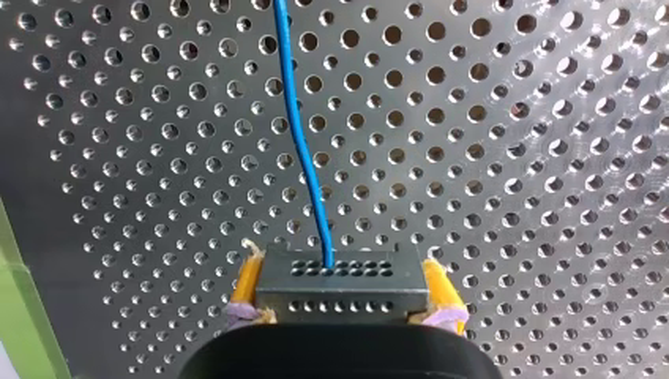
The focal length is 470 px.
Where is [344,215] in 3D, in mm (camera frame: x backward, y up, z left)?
(-269, -7, -5)

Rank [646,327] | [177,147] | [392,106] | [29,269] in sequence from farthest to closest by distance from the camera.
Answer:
1. [29,269]
2. [646,327]
3. [177,147]
4. [392,106]

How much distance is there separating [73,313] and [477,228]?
0.880ft

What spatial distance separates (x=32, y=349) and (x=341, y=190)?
26.0cm

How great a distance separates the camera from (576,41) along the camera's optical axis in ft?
0.719

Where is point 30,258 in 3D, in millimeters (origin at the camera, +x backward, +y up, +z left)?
(-304, -35, 195)

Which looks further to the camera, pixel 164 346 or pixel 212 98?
pixel 164 346

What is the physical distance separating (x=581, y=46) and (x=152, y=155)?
0.224m

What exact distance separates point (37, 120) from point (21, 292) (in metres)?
0.128

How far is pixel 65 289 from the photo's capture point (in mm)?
313

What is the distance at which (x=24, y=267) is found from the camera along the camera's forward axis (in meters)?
0.307

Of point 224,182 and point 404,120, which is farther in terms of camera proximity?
point 224,182

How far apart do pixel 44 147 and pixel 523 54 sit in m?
0.258

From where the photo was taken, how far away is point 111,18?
0.777 ft

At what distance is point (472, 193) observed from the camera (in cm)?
25.7

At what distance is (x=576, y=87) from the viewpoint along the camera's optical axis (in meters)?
0.228

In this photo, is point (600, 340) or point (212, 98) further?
point (600, 340)

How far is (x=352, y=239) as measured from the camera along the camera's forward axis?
0.920 feet

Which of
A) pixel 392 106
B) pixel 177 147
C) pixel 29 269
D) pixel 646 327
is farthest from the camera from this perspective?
pixel 29 269

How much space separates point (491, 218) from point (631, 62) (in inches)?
3.89

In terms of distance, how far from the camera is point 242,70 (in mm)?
238

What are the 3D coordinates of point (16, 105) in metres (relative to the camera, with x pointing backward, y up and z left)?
(-0.258, 0.053, 0.173)

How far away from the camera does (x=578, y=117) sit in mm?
234
